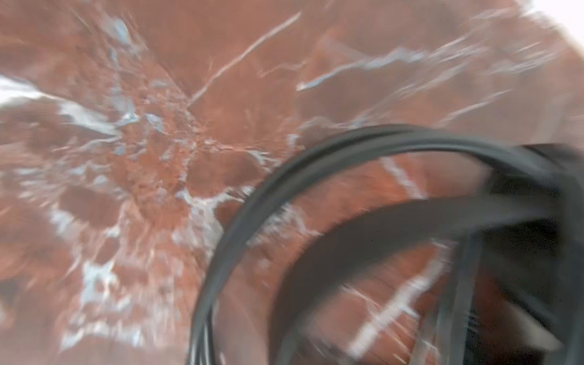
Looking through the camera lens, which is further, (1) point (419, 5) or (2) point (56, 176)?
(1) point (419, 5)

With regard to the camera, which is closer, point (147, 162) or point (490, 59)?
point (147, 162)

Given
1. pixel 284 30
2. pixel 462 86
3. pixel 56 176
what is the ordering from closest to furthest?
pixel 56 176 < pixel 284 30 < pixel 462 86

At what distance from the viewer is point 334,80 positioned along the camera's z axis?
0.167m

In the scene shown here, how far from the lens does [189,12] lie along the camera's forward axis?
15.1 cm

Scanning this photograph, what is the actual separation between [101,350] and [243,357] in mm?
57

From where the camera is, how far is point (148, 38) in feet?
0.481

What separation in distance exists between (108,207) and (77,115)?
0.109ft

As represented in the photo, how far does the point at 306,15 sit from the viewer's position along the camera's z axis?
0.164m

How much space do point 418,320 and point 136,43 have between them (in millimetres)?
175

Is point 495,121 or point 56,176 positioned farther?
point 495,121

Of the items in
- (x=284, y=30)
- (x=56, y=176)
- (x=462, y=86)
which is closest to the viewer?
(x=56, y=176)

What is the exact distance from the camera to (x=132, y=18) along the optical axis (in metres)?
0.145

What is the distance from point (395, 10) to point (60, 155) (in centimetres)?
15.3

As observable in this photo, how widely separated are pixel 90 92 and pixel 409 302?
0.544 ft

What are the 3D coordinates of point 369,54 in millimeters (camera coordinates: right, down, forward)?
(36, -55, 172)

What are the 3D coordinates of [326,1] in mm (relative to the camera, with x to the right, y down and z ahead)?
(16, -74, 166)

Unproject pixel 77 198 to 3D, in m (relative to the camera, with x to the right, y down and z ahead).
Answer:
(-0.080, 0.006, 0.140)

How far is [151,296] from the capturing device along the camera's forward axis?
0.480ft

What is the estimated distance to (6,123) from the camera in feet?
0.441

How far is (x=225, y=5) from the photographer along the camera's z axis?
154mm

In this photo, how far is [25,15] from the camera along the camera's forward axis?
13.6cm
